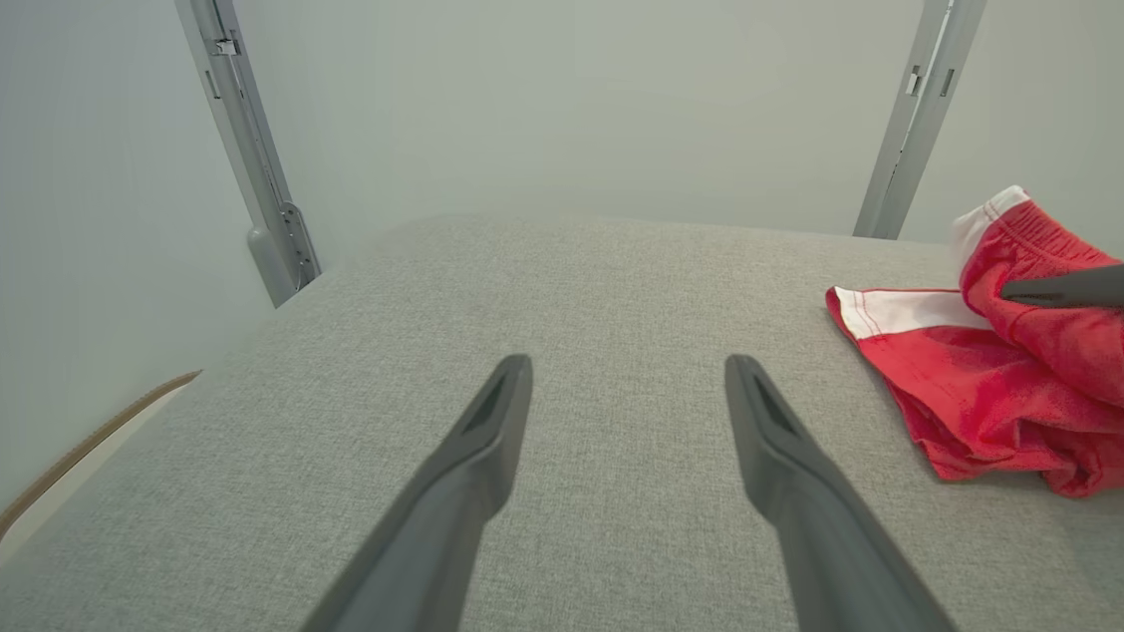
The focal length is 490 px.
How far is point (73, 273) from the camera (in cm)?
48.8
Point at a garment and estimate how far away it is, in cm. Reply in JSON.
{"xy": [965, 399], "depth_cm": 23.9}
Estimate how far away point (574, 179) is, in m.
0.787
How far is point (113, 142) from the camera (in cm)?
51.5
